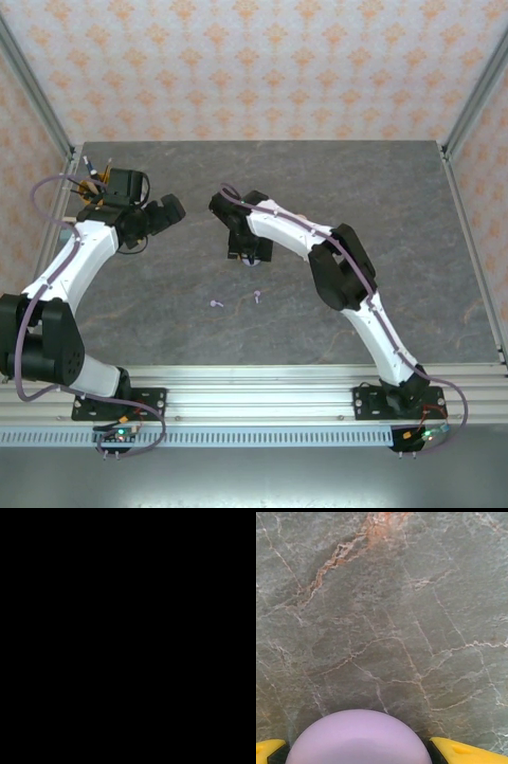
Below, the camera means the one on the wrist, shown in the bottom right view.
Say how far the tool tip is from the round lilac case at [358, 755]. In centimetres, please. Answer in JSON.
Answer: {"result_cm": 2.0}
